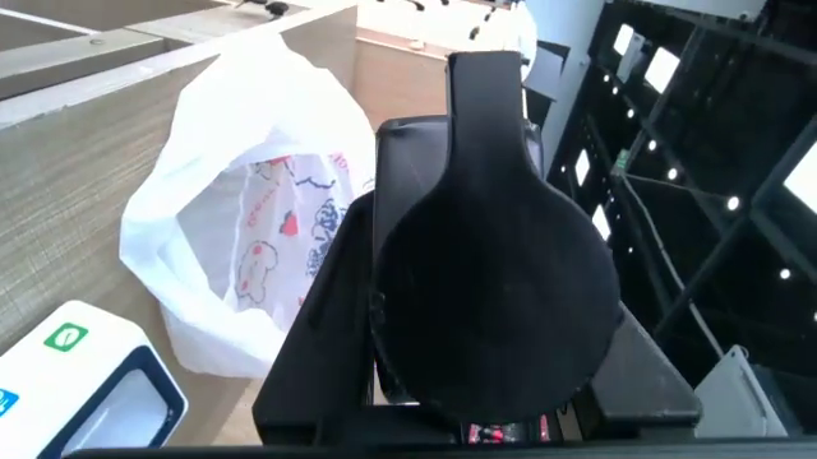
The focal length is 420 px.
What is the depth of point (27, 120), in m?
0.224
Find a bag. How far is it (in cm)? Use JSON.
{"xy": [259, 177], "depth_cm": 47.4}
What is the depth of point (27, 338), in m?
0.249
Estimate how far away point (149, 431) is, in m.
0.298
